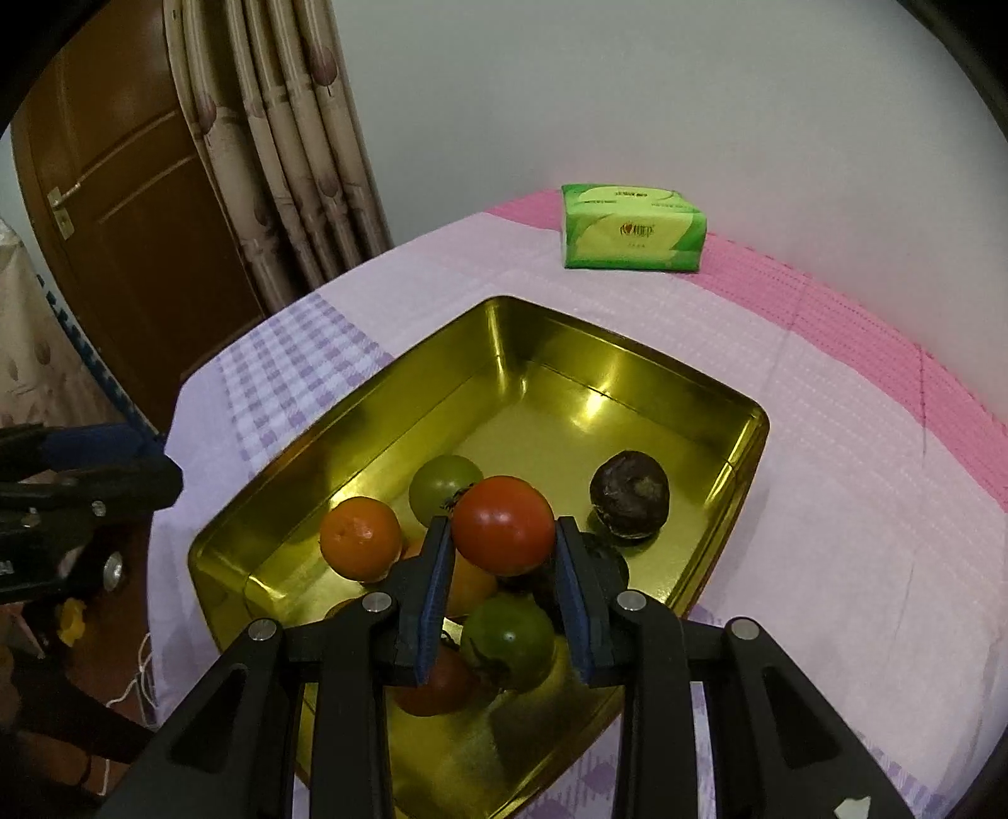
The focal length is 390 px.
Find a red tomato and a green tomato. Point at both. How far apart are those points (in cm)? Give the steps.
Red tomato: pixel (502, 521), depth ≈ 10.7 cm
Green tomato: pixel (435, 484), depth ≈ 16.8 cm
Gap in the image plane ≈ 2.9 cm
Depth gap = 16.8 - 10.7 = 6.1 cm
Distance = √(gap in the image plane² + depth gap²) = √(2.9² + 6.1²) = 6.8 cm
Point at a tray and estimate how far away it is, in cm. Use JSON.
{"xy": [520, 388], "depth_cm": 24.0}
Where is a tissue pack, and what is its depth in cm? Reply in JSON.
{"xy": [614, 225], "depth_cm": 29.8}
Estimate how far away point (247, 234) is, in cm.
75.8
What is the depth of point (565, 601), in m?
0.09
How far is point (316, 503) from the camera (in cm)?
19.7
